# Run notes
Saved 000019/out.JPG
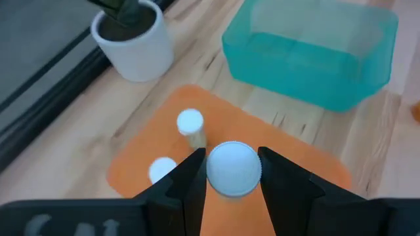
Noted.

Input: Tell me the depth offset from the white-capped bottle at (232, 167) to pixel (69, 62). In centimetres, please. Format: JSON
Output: {"estimate_cm": 25.0}
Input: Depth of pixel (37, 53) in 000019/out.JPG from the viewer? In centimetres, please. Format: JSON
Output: {"estimate_cm": 157.4}
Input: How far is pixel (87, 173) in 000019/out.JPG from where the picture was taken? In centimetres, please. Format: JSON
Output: {"estimate_cm": 26.4}
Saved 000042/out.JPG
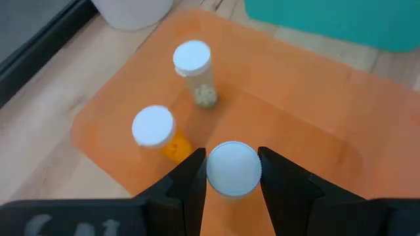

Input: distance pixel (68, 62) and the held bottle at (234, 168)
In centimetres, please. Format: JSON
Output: {"estimate_cm": 25.9}
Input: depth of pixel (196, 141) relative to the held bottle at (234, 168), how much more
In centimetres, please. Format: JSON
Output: {"estimate_cm": 9.4}
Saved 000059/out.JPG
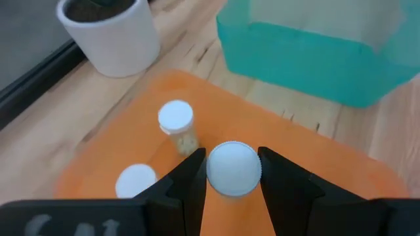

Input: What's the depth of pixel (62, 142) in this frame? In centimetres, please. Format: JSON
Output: {"estimate_cm": 22.9}
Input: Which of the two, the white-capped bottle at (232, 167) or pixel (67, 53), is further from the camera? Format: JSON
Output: {"estimate": "pixel (67, 53)"}
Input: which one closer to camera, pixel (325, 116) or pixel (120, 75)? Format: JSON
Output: {"estimate": "pixel (325, 116)"}
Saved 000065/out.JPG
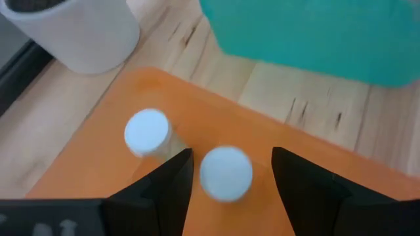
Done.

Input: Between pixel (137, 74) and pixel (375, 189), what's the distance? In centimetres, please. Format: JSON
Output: {"estimate_cm": 22.8}
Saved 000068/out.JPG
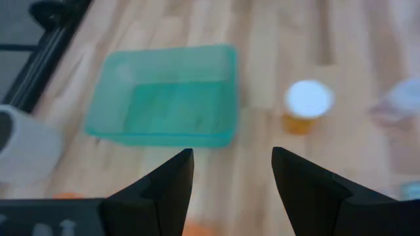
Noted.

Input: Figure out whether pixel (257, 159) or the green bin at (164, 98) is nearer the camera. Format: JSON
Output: {"estimate": "pixel (257, 159)"}
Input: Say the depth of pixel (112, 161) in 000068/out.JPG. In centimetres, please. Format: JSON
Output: {"estimate_cm": 30.5}
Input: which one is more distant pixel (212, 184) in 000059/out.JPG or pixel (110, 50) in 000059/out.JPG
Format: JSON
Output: {"estimate": "pixel (110, 50) in 000059/out.JPG"}
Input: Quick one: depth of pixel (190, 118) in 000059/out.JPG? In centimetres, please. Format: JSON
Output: {"estimate_cm": 15.8}
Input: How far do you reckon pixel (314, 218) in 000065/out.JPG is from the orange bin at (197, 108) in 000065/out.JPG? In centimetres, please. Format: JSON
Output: {"estimate_cm": 13.9}
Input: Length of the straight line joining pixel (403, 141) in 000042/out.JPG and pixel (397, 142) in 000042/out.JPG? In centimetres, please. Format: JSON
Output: {"estimate_cm": 0.5}
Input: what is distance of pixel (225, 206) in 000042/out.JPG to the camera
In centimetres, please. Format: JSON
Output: {"estimate_cm": 16.3}
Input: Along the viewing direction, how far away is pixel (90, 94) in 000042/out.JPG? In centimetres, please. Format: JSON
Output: {"estimate_cm": 22.8}
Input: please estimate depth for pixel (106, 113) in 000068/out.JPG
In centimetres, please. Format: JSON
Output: {"estimate_cm": 29.7}
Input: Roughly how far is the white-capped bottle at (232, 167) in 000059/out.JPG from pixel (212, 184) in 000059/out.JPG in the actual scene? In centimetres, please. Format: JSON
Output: {"estimate_cm": 1.1}
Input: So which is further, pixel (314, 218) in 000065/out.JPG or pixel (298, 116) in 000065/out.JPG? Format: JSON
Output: {"estimate": "pixel (298, 116) in 000065/out.JPG"}
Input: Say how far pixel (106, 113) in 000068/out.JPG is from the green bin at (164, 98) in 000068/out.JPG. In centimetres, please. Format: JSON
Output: {"estimate_cm": 8.6}
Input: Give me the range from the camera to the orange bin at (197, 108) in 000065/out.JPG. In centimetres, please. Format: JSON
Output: {"estimate_cm": 19.3}
